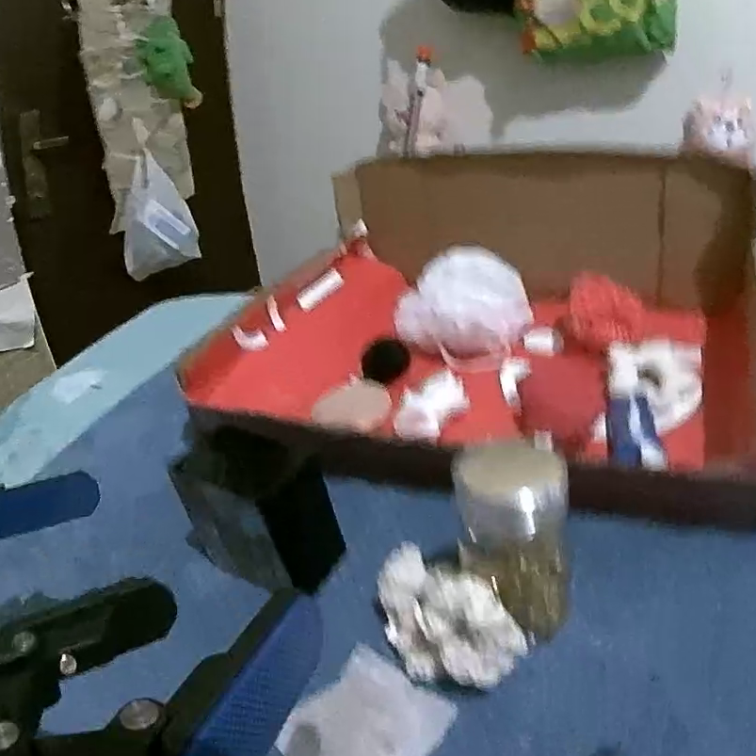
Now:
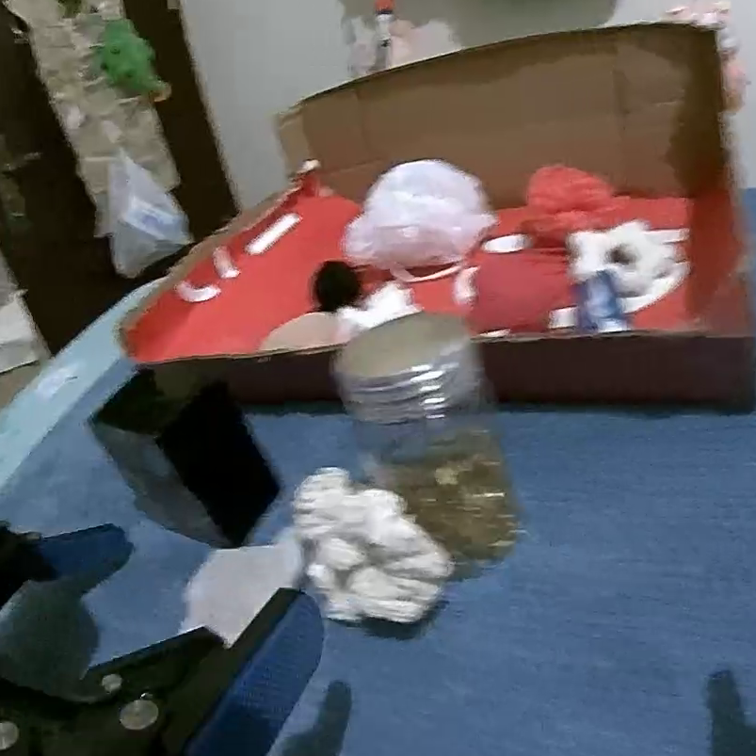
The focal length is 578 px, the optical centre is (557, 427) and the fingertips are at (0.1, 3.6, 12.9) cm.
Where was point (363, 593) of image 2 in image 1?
[450, 660]
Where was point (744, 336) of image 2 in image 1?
out of view
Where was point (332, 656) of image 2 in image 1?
[417, 709]
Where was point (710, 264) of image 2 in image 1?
[728, 393]
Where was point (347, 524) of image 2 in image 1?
[445, 606]
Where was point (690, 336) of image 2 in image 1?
[723, 480]
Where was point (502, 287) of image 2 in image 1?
[550, 398]
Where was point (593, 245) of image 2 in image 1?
[627, 360]
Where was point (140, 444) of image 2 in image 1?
[236, 505]
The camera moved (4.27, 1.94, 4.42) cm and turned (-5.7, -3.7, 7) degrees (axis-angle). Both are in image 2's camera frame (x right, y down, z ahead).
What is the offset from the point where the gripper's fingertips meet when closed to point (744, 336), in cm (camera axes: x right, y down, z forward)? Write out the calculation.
In image 1: out of view, so can't triangulate
Depth by eye ≈ 19.3 cm
Right of the camera ≈ 6.5 cm
Down from the camera ≈ -3.2 cm
From the fingertips = (right, down, depth) - fingertips = (6.5, -3.2, 19.3) - (0.1, 3.6, 12.9) = (6.4, -6.8, 6.4) cm
Would closing now pinch that exact spot? no
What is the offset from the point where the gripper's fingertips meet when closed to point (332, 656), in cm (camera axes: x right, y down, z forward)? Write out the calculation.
In image 1: (417, 709)
Lens distortion: too large to triangulate
Depth by eye ≈ 16.7 cm
Right of the camera ≈ -7.3 cm
Down from the camera ≈ 7.4 cm
From the fingertips = (right, down, depth) - fingertips = (-7.3, 7.4, 16.7) - (0.1, 3.6, 12.9) = (-7.4, 3.8, 3.8) cm
Would closing now pinch that exact spot? no
